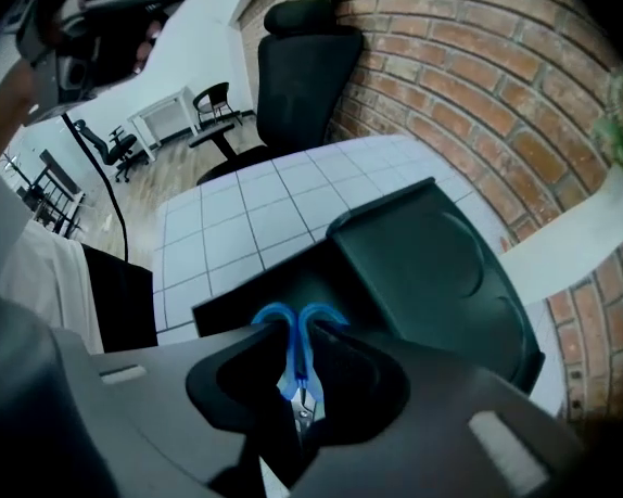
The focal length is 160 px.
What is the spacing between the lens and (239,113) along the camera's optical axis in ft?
6.258

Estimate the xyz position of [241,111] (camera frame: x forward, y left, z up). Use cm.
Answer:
(189.3, 104.1, 210.6)

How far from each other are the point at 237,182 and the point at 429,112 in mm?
456

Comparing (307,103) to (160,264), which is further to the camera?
(307,103)

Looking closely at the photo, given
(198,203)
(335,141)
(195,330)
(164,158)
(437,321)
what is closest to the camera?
(437,321)

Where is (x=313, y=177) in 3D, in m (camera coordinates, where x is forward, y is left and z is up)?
(0.253, -0.004, 0.117)

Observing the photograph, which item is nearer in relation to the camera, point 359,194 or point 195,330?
point 195,330

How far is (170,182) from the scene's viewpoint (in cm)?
129.7

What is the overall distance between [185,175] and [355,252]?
6.481ft

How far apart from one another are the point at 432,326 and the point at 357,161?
282 millimetres

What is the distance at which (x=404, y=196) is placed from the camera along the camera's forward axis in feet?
0.447

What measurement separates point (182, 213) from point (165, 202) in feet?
0.213

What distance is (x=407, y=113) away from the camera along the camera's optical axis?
0.318 m

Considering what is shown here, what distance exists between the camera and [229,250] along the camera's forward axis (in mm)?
193

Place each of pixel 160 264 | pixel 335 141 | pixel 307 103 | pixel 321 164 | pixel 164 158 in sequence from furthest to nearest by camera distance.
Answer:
1. pixel 164 158
2. pixel 335 141
3. pixel 307 103
4. pixel 321 164
5. pixel 160 264

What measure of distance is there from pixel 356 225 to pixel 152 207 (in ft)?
6.281

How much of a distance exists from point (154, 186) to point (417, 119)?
2274mm

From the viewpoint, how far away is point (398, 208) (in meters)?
0.134

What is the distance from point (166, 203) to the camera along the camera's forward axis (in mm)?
226

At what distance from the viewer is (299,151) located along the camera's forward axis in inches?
24.79

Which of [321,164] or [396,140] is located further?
[396,140]

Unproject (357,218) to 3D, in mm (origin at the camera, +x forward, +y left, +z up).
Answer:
(125, -36, 24)

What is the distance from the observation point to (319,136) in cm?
52.7
